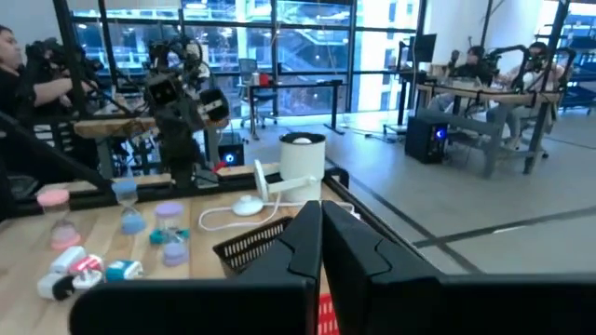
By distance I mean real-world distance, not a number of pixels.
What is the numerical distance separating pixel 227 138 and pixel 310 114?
223.1 centimetres

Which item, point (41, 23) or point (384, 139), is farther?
point (384, 139)

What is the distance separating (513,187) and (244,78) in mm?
3348

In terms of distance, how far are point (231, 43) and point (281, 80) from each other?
0.832m

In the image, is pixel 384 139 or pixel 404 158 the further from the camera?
pixel 384 139

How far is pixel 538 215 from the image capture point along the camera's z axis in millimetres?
2303

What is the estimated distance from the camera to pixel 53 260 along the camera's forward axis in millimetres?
507

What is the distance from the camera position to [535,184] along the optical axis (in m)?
2.842

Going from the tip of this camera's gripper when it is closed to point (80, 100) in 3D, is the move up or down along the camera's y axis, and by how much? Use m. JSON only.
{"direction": "up", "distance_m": 0.351}

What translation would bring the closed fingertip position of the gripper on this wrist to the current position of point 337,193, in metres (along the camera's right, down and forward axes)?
(0.092, 0.051, 0.647)

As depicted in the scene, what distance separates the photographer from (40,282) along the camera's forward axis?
421 mm

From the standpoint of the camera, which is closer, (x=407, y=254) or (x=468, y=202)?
(x=407, y=254)

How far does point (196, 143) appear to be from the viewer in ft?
2.367

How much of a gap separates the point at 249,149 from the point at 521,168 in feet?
9.852

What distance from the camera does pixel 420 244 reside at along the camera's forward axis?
197.2 centimetres

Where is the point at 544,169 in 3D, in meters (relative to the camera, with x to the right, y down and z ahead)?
(2.638, 0.053, 3.194)

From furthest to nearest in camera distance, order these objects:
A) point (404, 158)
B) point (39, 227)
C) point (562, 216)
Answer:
point (404, 158)
point (562, 216)
point (39, 227)

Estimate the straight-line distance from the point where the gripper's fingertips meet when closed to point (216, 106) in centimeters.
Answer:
51.1

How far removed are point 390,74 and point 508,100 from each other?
224.7cm

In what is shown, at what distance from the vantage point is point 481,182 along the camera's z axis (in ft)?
9.511

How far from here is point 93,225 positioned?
2.013ft

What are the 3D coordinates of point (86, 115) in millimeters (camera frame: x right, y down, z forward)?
(-1115, -260, 1596)

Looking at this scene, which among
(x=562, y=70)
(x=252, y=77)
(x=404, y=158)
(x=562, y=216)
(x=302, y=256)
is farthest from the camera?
(x=252, y=77)

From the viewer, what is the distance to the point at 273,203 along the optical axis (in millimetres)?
687

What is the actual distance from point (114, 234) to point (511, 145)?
355.1cm

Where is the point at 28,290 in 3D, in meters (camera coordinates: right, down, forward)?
(-0.394, 0.186, 0.443)

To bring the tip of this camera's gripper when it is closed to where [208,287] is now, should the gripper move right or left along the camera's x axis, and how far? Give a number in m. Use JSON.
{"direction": "left", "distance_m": 0.021}
